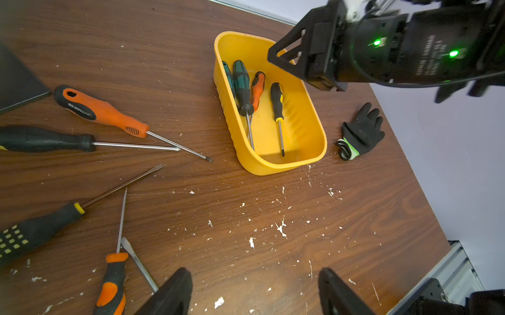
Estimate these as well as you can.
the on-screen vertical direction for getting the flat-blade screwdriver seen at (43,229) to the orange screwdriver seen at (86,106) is up
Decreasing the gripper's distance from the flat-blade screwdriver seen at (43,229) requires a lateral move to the left.
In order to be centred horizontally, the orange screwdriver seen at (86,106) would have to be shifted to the right.
